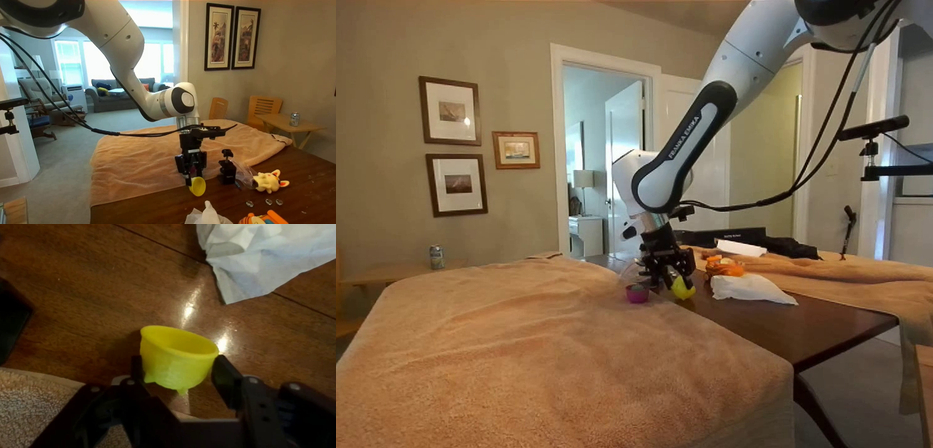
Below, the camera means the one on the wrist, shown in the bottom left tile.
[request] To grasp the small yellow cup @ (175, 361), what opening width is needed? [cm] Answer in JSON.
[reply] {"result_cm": 4.9}
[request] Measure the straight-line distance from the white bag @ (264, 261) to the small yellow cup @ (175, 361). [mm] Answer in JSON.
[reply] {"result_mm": 143}
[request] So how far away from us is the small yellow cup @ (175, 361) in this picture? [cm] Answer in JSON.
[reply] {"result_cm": 14.1}
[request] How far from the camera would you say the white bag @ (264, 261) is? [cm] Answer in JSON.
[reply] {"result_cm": 21.0}
